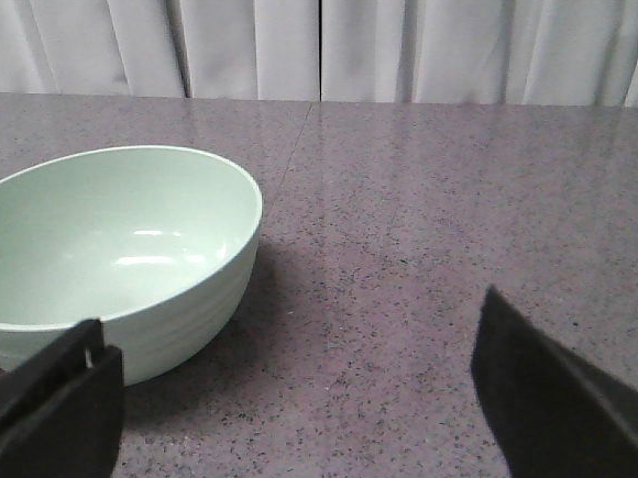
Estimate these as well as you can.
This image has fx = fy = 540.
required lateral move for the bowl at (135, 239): left
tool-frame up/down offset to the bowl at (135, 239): down: 10.4 centimeters
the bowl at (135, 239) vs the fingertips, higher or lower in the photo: higher
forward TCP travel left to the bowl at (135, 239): 29.1 centimeters
